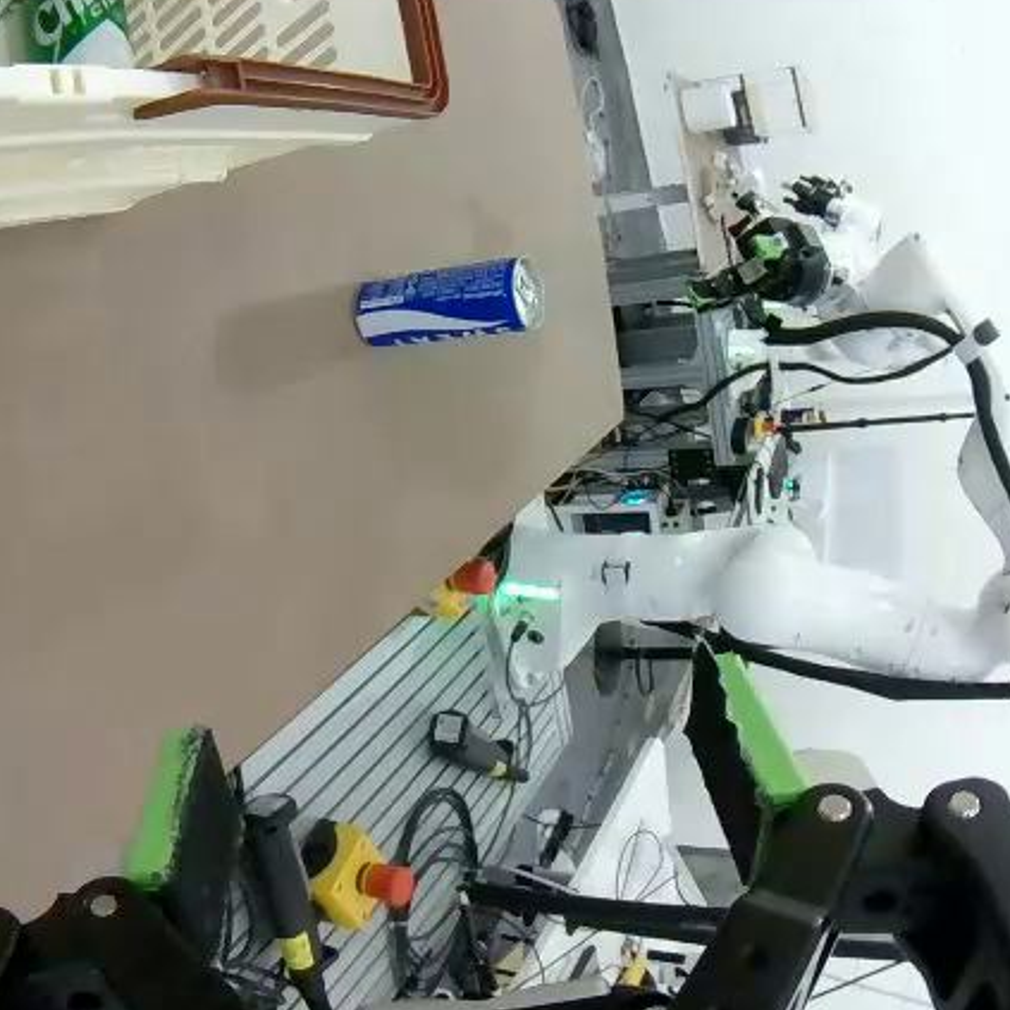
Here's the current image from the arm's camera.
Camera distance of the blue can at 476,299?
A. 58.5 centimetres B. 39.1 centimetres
A
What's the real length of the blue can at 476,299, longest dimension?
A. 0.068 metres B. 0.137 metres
B
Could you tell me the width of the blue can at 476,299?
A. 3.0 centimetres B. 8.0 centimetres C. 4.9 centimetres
C
